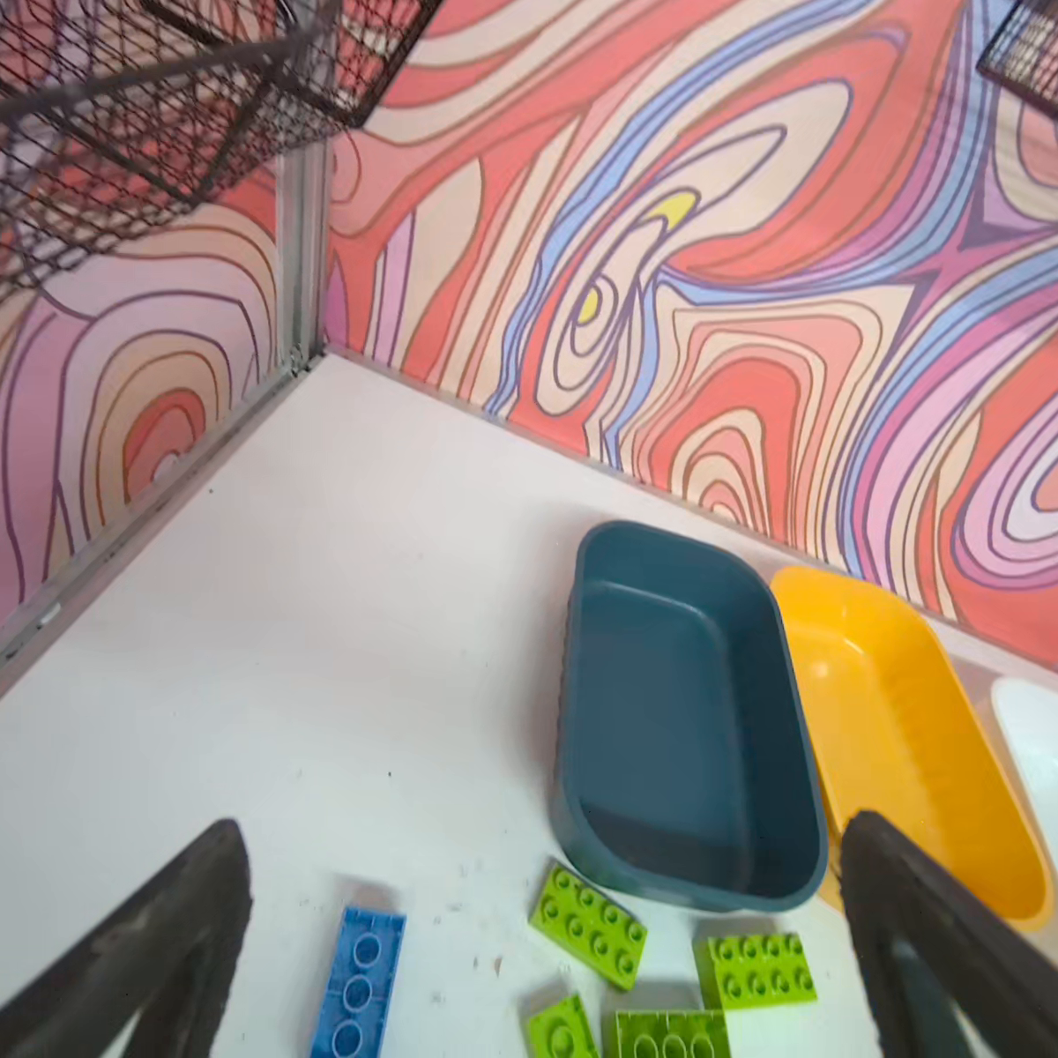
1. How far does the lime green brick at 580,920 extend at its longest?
64 millimeters
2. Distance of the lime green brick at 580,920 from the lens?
333 millimeters
